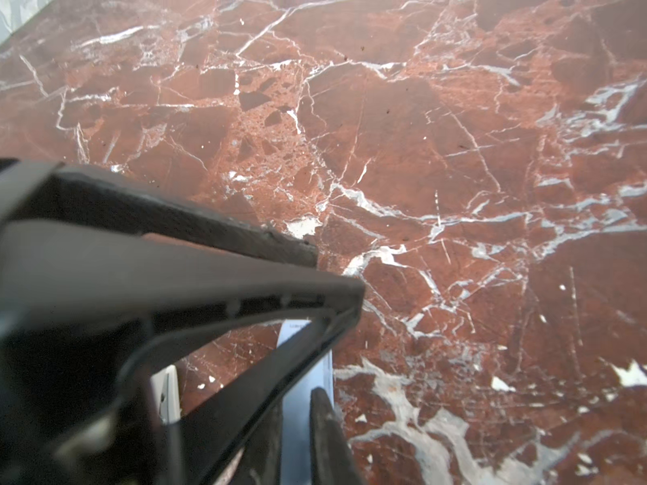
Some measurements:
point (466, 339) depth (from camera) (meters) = 0.136
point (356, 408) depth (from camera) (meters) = 0.126
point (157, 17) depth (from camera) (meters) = 0.322
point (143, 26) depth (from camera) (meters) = 0.317
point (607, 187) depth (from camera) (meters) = 0.165
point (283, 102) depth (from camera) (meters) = 0.224
